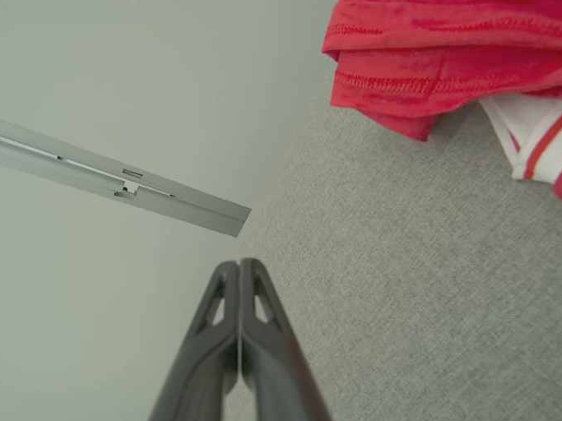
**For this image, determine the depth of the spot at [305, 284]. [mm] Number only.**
282

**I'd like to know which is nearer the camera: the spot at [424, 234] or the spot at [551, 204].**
spot at [551, 204]

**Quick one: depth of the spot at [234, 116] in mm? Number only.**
708

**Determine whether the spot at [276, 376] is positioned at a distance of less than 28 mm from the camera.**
Nope.

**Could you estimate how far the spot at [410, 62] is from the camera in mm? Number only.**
193

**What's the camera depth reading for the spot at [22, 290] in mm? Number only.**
787

